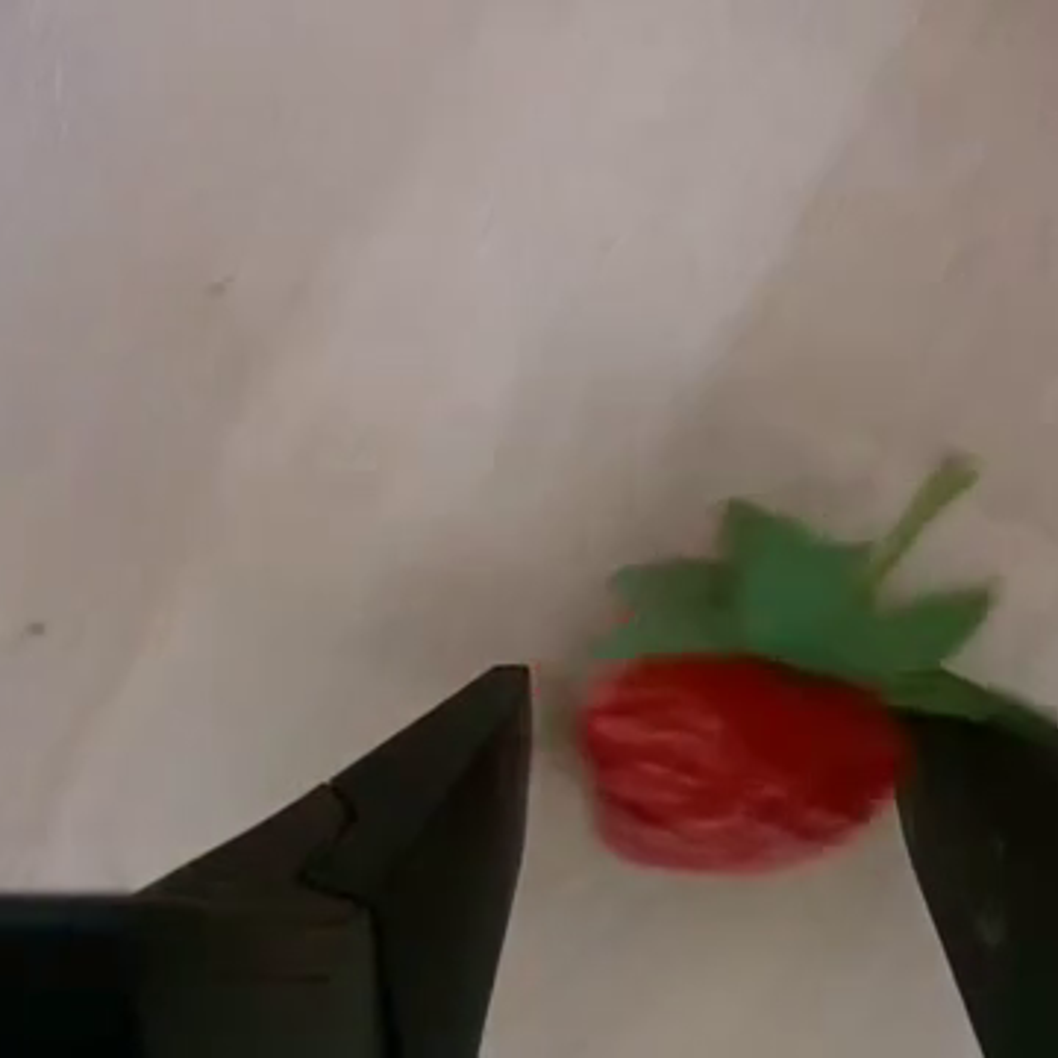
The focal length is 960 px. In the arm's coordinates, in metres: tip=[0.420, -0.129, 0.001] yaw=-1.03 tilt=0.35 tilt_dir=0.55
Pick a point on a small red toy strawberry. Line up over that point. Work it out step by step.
Small red toy strawberry: pixel (747, 750)
Where the gripper would land: (684, 706)
Offset right in the picture ≈ 0.005 m
Offset up in the picture ≈ -0.002 m
Picture right, in the arm's axes = (cos(yaw), sin(yaw)) = (cos(-1.03), sin(-1.03)) = (0.515, -0.857)
Picture up, in the arm's axes = (-sin(yaw), cos(yaw)) = (0.857, 0.515)
Move = offset right · picture right + offset up · picture up = 0.005 · (0.515, -0.857) + (-0.002) · (0.857, 0.515) = (0.001, -0.005) m
Target = tip + move = (0.420, -0.129) + (0.001, -0.005) = (0.421, -0.134) m
Length of the move = √(0.001² + (-0.005)²) = 0.005 m
Lined up before the move (within 0.02 m)? 0.005 < 0.02, so yes
